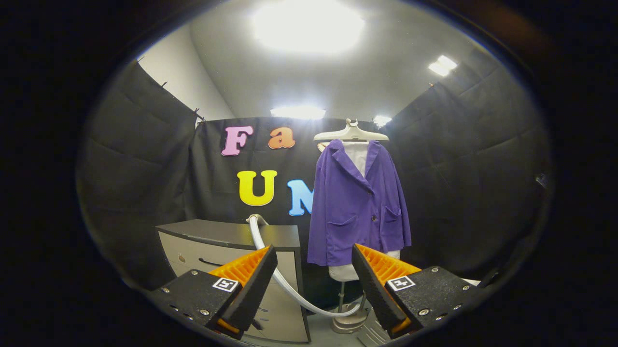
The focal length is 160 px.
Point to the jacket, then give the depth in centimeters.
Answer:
(358, 206), 59.6 centimeters

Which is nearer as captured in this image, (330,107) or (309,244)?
(309,244)

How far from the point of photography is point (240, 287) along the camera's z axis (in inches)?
2.60

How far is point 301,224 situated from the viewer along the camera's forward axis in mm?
1110

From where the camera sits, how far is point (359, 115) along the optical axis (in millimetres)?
3182

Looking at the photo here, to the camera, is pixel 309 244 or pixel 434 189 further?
pixel 434 189

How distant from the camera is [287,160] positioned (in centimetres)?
123.3

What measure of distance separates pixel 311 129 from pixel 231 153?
734mm

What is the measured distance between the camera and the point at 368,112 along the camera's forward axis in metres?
3.040

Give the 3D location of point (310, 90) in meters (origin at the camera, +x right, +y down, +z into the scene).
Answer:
(-0.034, -1.700, 2.246)

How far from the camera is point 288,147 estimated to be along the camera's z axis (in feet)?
4.152

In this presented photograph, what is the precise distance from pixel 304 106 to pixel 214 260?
306.6 cm

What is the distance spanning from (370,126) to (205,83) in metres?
2.075

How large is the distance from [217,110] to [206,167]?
1.333m

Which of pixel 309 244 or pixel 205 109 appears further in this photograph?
pixel 205 109

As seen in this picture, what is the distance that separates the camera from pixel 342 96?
96.23 inches

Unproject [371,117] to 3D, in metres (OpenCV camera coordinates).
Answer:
(1.347, -1.658, 3.224)

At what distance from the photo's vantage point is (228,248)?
0.355 meters
